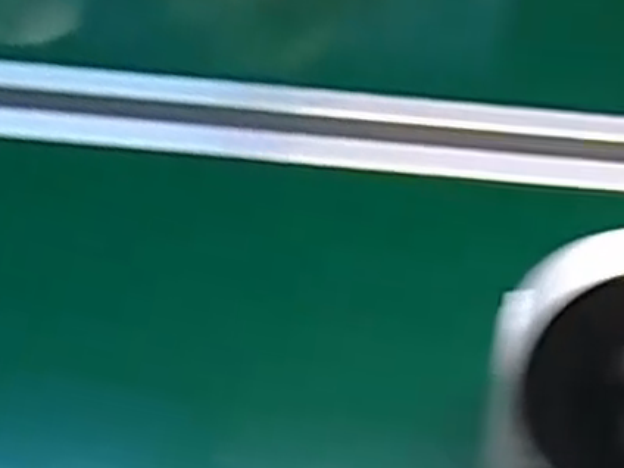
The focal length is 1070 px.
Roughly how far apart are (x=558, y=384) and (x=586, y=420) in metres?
0.02

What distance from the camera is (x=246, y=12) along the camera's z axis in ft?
4.15

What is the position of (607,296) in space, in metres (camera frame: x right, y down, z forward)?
(0.116, 0.025, 0.415)

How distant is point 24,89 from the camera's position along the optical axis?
43.64 inches

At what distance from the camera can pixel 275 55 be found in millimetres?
1280

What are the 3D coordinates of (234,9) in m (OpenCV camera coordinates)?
(-0.088, -0.260, 1.262)

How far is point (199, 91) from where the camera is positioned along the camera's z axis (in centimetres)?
118.3

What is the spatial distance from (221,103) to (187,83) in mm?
44

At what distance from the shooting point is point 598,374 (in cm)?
42.0

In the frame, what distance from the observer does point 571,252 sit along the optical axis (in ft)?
1.48

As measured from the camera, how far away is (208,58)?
4.178 ft

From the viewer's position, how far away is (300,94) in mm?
1197

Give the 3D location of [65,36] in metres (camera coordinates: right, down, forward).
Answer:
(-0.269, -0.218, 1.216)

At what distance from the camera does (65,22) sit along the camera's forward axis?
47.74 inches
